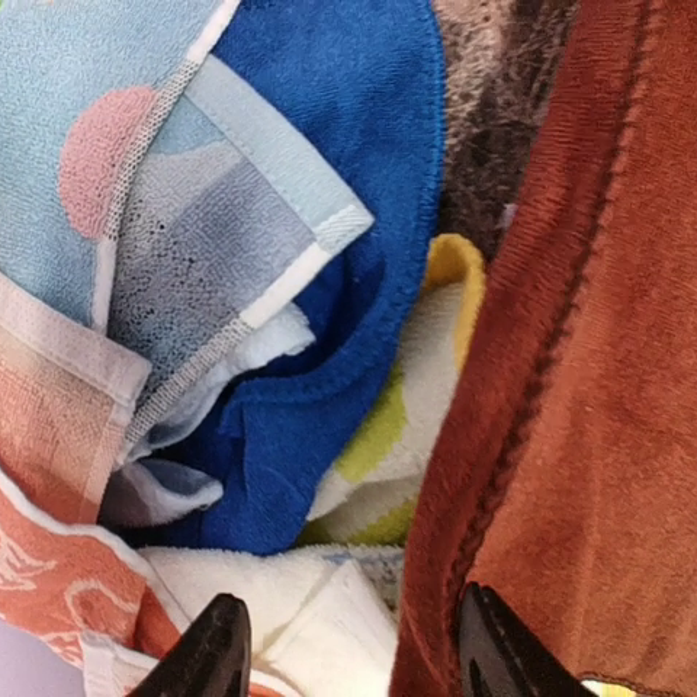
**Question:** What's the planar correction from the current tool axis to the blue towel at (350, 68) in cm?
**Answer:** For the TCP to aim directly at the blue towel at (350, 68), the required in-plane correction is 0.1 centimeters left and 10.8 centimeters up.

**Question:** How far does the hand need to go straight ahead to be even with the blue towel at (350, 68) in cm?
**Answer:** Along the tool axis, the blue towel at (350, 68) sits beyond the tool tip by 8.2 centimeters.

